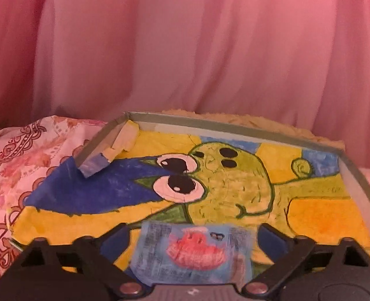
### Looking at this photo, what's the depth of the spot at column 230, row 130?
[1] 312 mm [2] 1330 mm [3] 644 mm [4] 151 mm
1

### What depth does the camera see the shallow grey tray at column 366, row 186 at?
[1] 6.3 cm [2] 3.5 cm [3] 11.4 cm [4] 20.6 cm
4

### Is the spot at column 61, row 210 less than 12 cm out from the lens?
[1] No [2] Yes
1

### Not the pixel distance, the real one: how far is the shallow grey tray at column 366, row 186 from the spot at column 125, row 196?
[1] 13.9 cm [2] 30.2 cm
2

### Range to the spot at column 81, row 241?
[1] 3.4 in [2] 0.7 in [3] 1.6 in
1

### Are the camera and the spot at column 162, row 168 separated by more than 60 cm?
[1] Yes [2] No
2

